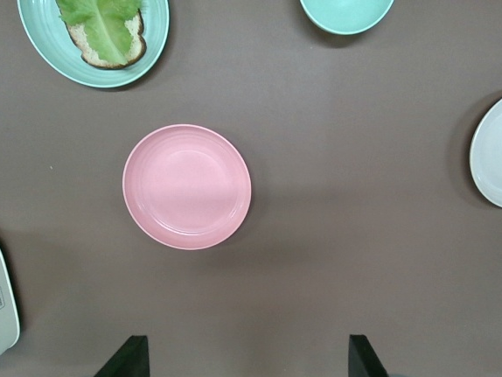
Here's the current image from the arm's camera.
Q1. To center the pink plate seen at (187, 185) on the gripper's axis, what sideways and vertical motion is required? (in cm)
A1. The alignment correction needed for the pink plate seen at (187, 185) in the gripper frame is 13 cm to the left and 7 cm up.

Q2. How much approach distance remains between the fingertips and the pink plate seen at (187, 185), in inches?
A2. It's 15 in.

